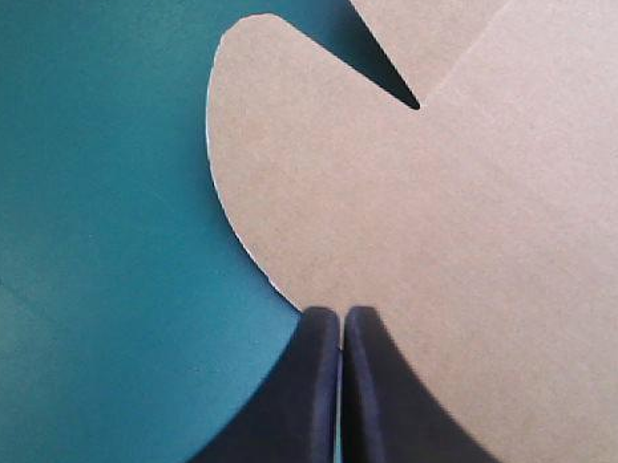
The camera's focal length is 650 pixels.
depth from camera for the spot at pixel (x=371, y=106)
Answer in cm.

31.6 centimetres.

Quick one: depth of the spot at pixel (x=112, y=98), in cm?

33.0 centimetres.

Given 20 centimetres, is the spot at pixel (x=343, y=41) nearer the camera than that? Write 1 for yes and 0 for no.

0

Let me know the depth of the spot at pixel (x=52, y=102). Answer in cm.

33.3 centimetres.

From the spot at pixel (x=428, y=319), how far is the spot at pixel (x=109, y=239), in cm?

14.8 centimetres.

For this image, determine the depth of the spot at pixel (x=109, y=239). Answer in cm.

30.7 centimetres.

